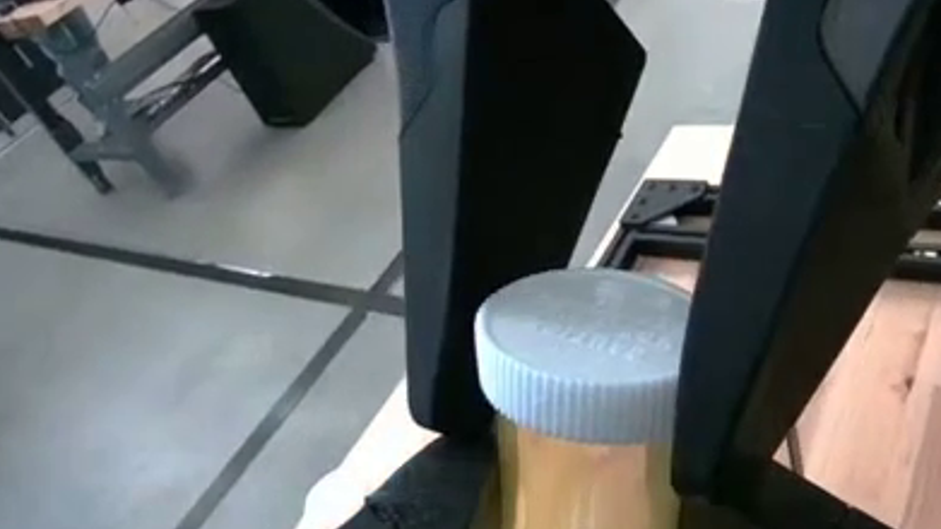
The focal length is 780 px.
required jaw opening for the white cap:
0.02 m
